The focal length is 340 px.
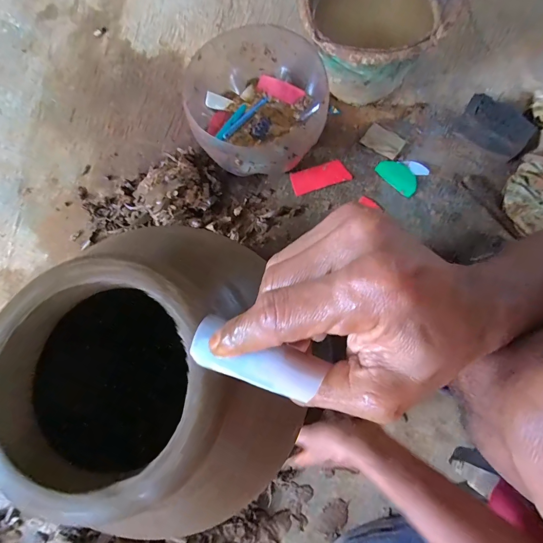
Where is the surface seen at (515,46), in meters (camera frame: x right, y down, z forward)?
(0.508, -0.468, 0.696)

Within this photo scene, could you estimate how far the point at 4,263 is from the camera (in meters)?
0.631

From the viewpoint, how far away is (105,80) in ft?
2.367

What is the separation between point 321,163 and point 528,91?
43.8cm

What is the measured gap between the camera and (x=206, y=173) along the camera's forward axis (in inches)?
24.83

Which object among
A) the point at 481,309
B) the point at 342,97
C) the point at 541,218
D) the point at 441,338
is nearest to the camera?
the point at 441,338

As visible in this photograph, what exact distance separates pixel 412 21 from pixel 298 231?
44.2 centimetres

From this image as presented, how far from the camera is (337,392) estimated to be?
0.149 meters

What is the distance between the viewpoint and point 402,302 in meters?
0.125

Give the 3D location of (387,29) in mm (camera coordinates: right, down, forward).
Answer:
(222, -462, 641)

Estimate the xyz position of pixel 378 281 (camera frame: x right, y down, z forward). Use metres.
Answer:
(0.039, 0.004, 0.124)

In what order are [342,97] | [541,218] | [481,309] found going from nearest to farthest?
[481,309]
[541,218]
[342,97]

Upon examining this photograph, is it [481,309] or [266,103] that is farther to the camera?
[266,103]

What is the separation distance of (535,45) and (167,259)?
905 mm

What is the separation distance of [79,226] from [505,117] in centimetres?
79.7

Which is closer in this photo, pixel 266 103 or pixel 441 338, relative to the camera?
pixel 441 338

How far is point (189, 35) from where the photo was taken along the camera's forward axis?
0.750m

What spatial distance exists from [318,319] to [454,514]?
0.334 metres

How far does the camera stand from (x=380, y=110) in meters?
0.669

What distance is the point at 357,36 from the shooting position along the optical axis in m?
0.663

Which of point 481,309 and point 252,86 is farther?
point 252,86

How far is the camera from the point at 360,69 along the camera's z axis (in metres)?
0.558

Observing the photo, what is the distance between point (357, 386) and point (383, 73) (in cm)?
58.0
